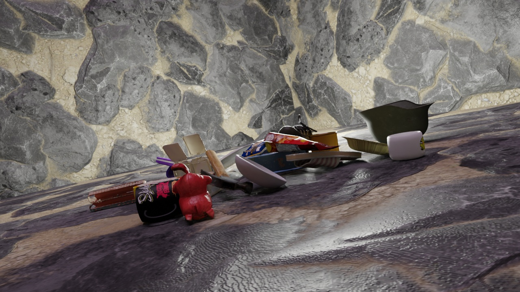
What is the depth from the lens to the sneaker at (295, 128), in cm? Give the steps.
Opposite edges: (278, 132), (300, 114)
Physical span across the view ≈ 10.3 cm
Span in pixels = √((300 - 278)² + (132 - 114)²) = 28 px
Focal length ≈ 370 px
Depth = focal length × physical span / span in pixels = 370 × 10.3 / 28 = 136.1 cm
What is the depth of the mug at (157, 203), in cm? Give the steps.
Opposite edges: (136, 205), (178, 197)
Physical span across the view ≈ 9.9 cm
Span in pixels = √((178 - 136)² + (205 - 197)²) = 43 px
Depth = focal length × physical span / span in pixels = 370 × 9.9 / 43 = 85.2 cm
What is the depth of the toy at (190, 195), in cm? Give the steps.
Opposite edges: (186, 165), (186, 219)
Physical span across the view ≈ 11.3 cm
Span in pixels = 219 - 165 = 54 px
Depth = focal length × physical span / span in pixels = 370 × 11.3 / 54 = 77.4 cm
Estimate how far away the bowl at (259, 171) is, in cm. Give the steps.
Opposite edges: (235, 157), (285, 184)
Physical span across the view ≈ 14.8 cm
Span in pixels = √((285 - 235)² + (184 - 157)²) = 57 px
Depth = focal length × physical span / span in pixels = 370 × 14.8 / 57 = 96.1 cm
